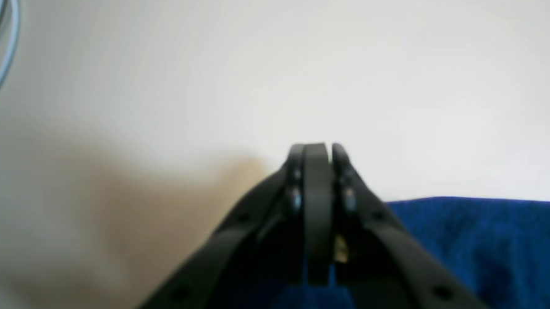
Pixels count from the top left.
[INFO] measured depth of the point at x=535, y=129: 13.8 cm
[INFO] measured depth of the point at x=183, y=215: 19.0 cm
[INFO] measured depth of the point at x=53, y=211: 22.3 cm
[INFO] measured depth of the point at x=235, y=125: 18.9 cm
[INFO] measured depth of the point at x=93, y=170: 21.8 cm
